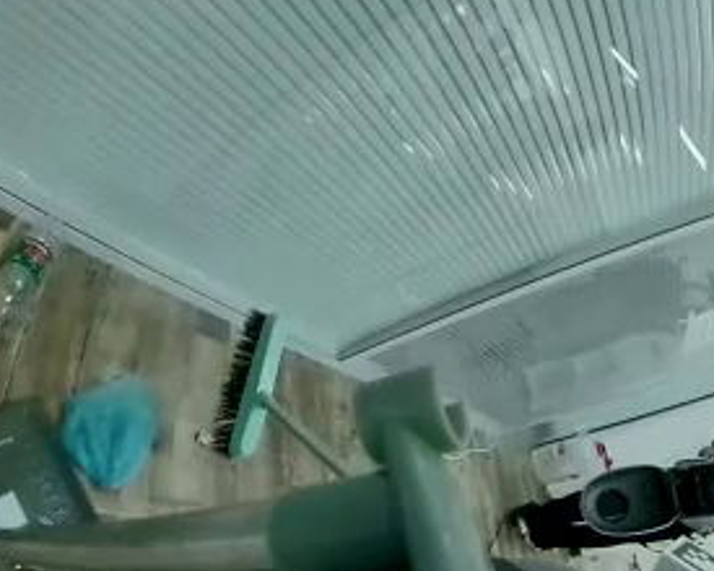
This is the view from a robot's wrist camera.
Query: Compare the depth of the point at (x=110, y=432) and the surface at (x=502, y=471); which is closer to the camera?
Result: The point at (x=110, y=432)
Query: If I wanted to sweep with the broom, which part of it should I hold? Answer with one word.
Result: Handle
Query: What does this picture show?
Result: A tilted view of a floor beside pale panels, with a green broom, a crumpled blue item, a clear bottle and some dark equipment on the right.
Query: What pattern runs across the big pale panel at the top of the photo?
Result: Thin parallel lines
